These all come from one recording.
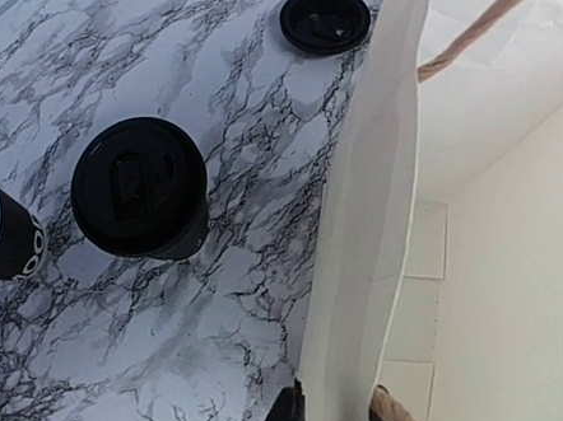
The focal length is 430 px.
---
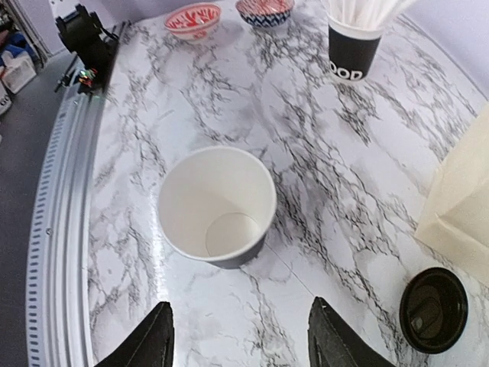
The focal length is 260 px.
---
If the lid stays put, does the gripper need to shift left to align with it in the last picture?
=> no
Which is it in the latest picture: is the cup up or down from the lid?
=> up
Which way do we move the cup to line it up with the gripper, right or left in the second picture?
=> left
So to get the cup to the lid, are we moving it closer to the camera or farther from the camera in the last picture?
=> closer
